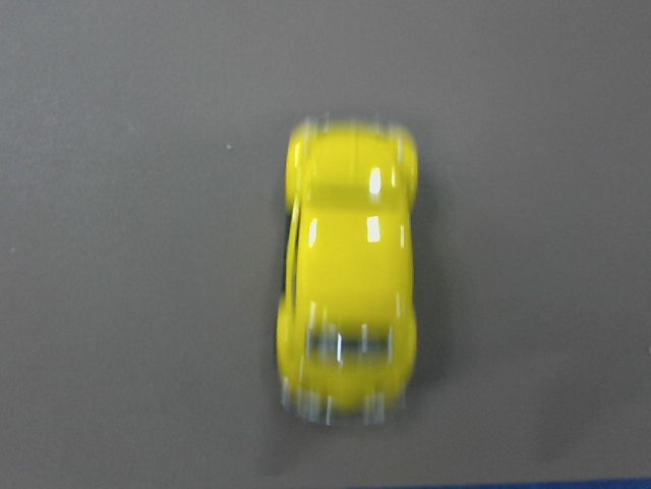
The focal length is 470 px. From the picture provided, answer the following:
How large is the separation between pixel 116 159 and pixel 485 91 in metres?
0.160

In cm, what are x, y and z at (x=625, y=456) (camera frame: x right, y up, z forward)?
(11.3, -7.9, 17.6)

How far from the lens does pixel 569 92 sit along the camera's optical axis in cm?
21.0

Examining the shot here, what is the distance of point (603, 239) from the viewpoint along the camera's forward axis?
196 millimetres

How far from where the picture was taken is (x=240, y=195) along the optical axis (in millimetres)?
191

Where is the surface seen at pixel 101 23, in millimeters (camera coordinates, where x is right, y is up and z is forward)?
(-98, 97, 205)

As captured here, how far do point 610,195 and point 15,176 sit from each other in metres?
0.245

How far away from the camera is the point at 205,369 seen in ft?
0.573

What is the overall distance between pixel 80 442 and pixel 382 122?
16.9cm

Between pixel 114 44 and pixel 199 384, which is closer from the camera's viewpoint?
pixel 199 384

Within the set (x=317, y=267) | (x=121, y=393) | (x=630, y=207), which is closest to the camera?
(x=317, y=267)

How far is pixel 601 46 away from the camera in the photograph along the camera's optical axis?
21.7 centimetres

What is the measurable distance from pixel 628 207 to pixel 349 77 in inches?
5.15

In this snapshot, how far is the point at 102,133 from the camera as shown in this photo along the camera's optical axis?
0.194 m

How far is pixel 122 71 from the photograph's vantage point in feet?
0.657

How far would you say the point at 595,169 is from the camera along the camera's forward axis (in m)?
0.203

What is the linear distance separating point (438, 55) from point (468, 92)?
0.071 ft

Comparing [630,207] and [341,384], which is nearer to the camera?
[341,384]

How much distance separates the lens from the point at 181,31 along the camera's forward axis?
0.206 meters

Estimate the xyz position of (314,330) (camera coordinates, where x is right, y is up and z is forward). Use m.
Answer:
(-0.003, -0.026, 0.145)

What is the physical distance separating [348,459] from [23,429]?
0.117m

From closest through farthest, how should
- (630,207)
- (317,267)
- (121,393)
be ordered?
1. (317,267)
2. (121,393)
3. (630,207)
